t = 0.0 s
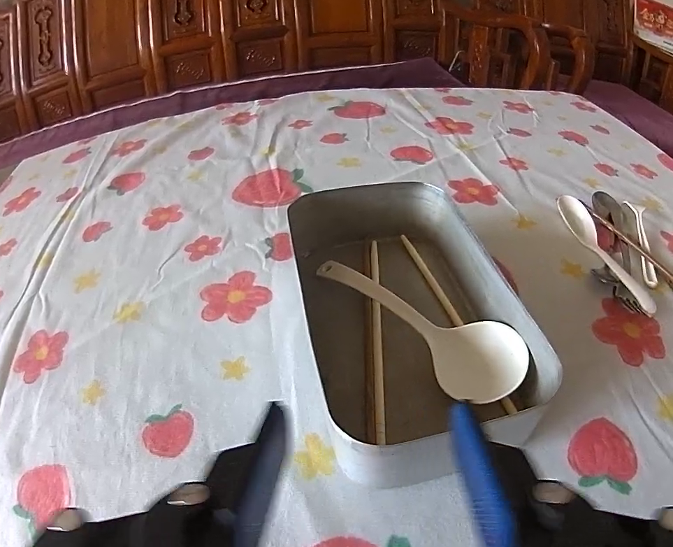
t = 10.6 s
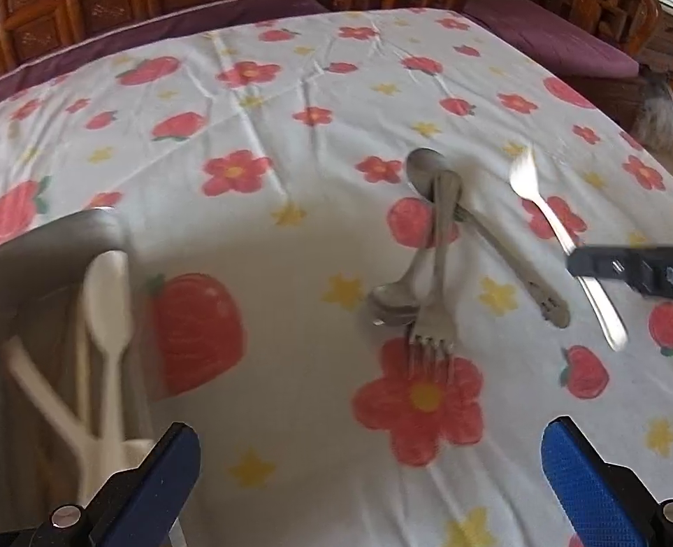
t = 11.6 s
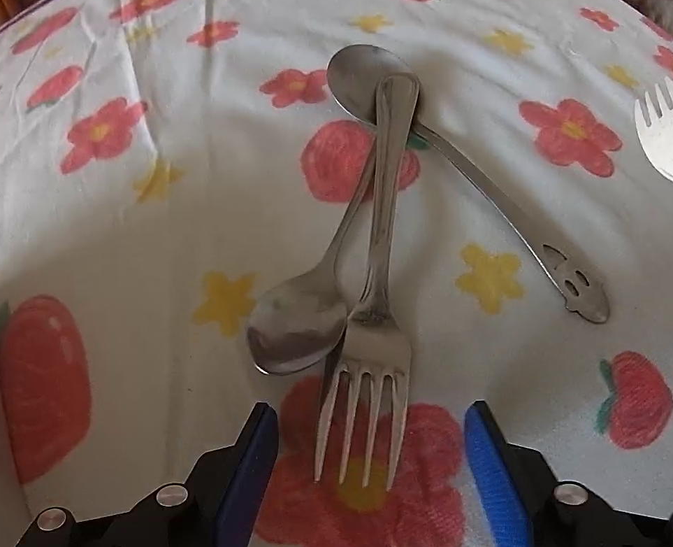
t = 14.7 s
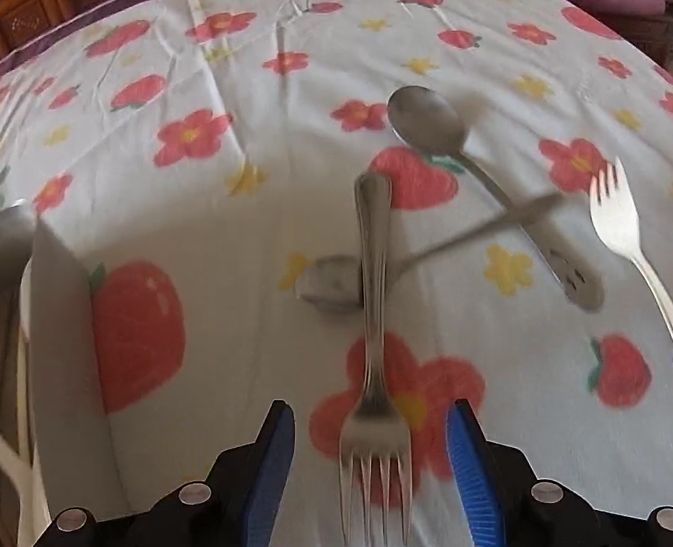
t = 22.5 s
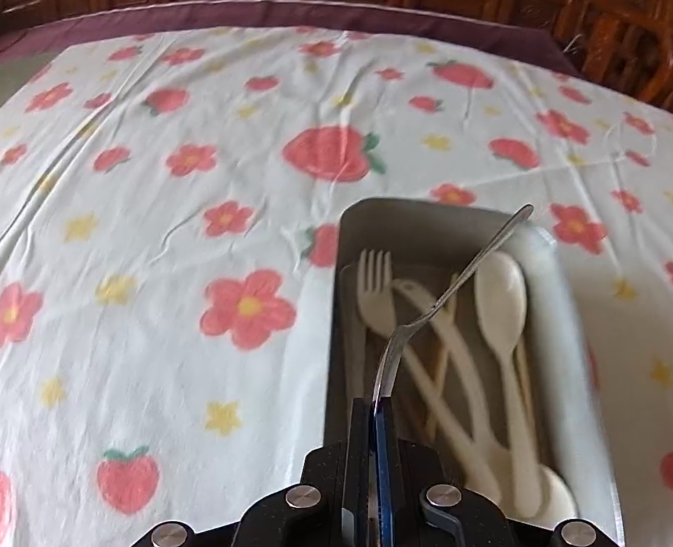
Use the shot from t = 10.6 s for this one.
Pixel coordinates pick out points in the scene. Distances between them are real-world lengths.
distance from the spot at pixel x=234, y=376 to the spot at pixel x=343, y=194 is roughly 15.1 centimetres
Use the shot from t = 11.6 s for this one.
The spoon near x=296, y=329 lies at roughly 13.5 centimetres from the camera.
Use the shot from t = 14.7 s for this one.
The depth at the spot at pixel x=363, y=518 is 13.7 centimetres.
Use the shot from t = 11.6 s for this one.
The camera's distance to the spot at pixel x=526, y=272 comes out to 14.5 centimetres.
